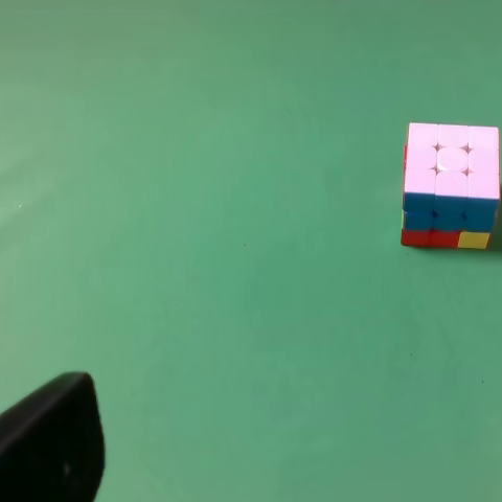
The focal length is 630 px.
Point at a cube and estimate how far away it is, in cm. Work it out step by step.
Location: (451, 159)
Edge pixels: (448, 247), (454, 125)
Apparent size = √((454 − 448)² + (247 − 125)²) = 122 px
Actual size ≈ 7.7 cm
Depth = focal length × actual size ÷ apparent size = 630 × 7.7 ÷ 122 = 39.8 cm
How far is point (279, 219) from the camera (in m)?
0.429
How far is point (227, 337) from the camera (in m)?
0.383
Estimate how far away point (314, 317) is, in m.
0.388
